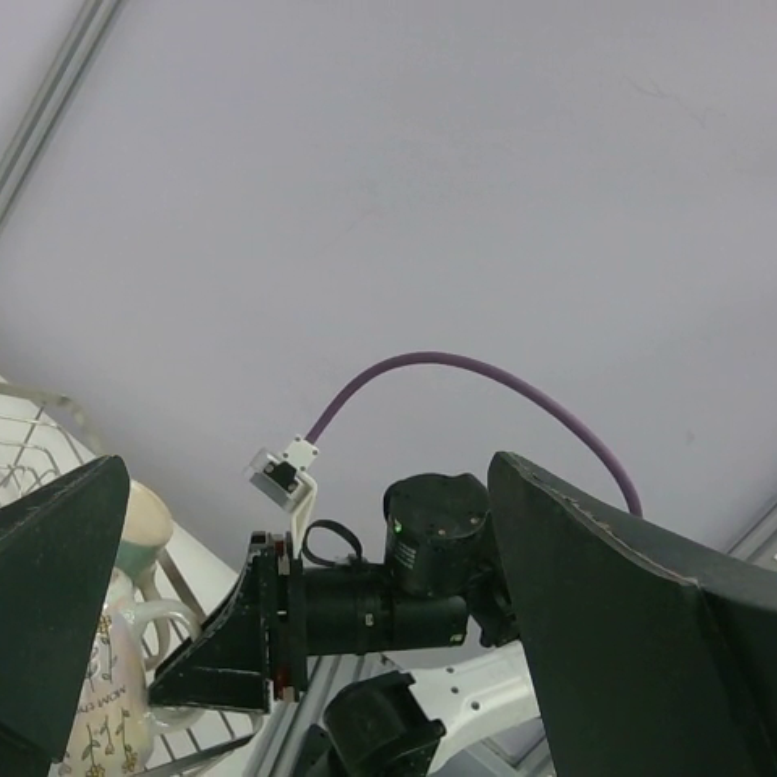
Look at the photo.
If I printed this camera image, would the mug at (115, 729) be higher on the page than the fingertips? No.
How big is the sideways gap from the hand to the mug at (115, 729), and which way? My estimate is 4.3 inches left.
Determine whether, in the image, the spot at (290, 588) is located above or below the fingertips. The spot at (290, 588) appears below the fingertips in the image.
